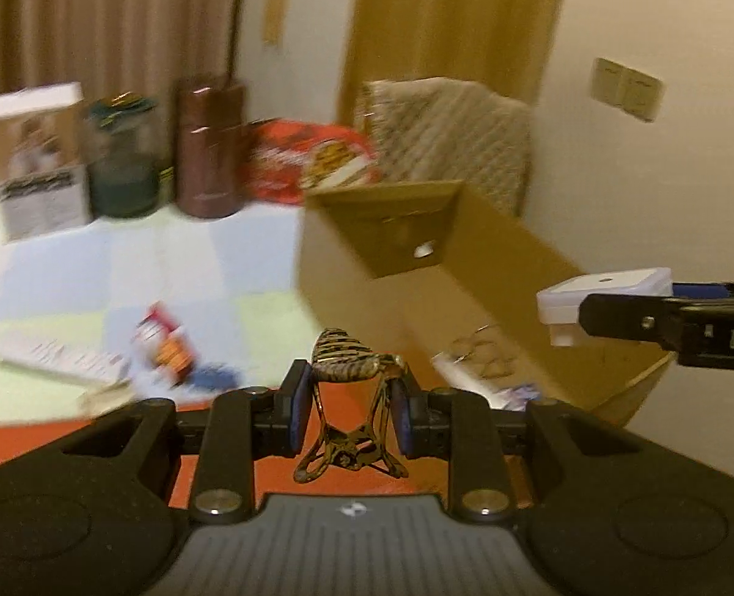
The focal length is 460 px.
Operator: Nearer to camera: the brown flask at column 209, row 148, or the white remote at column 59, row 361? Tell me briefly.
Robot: Closer: the white remote
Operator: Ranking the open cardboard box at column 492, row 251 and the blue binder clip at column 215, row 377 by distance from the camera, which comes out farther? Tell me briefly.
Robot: That's the open cardboard box.
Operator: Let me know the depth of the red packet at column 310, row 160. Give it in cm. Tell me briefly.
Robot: About 66.4cm from the camera.
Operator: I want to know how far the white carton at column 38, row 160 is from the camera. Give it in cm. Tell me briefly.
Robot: The white carton at column 38, row 160 sits about 45.6cm away.
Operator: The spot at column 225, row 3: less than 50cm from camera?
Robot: No
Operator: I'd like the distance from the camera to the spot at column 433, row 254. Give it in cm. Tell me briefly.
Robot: 60.8cm, roughly.
